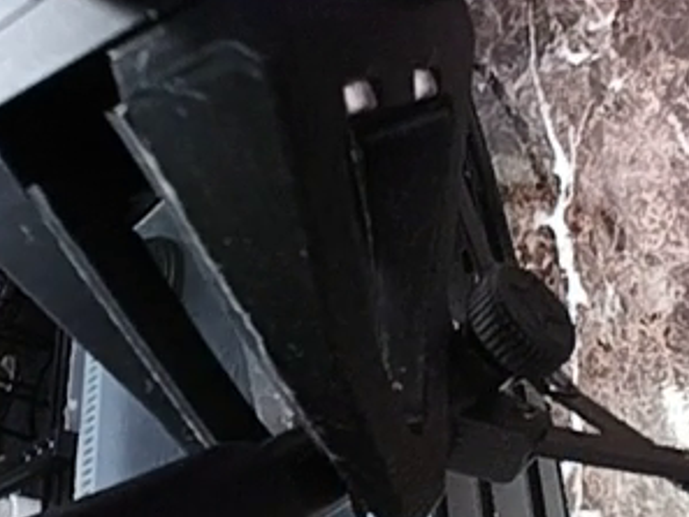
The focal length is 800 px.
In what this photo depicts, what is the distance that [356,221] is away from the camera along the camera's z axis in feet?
0.292

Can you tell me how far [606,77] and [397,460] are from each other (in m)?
0.355

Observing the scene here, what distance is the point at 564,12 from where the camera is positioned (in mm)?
446

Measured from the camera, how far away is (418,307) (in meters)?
0.113

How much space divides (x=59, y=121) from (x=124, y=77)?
2.1cm

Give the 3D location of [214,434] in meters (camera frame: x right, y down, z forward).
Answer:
(-0.017, 0.024, 0.106)

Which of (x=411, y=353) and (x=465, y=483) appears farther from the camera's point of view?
(x=465, y=483)

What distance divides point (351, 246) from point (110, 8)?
3.7cm

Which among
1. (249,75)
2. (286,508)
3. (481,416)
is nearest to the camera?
(249,75)

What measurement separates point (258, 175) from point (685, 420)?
0.302 m

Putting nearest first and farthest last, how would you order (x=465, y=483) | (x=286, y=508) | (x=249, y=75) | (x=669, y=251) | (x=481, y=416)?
(x=249, y=75) < (x=286, y=508) < (x=481, y=416) < (x=669, y=251) < (x=465, y=483)

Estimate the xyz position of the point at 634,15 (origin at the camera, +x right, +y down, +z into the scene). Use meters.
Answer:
(0.163, -0.128, 0.405)

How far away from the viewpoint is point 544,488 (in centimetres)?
36.5

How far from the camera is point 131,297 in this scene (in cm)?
9.9

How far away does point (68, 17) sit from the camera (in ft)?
0.258

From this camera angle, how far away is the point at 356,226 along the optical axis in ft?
0.293

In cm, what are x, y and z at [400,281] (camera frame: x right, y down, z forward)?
(0.8, 0.3, 11.2)

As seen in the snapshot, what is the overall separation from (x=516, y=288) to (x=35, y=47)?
0.089 metres

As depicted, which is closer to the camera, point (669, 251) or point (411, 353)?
point (411, 353)

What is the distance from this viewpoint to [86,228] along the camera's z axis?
0.313ft

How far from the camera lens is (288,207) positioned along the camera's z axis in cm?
8.1

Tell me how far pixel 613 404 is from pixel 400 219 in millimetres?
277

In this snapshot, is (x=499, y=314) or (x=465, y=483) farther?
(x=465, y=483)
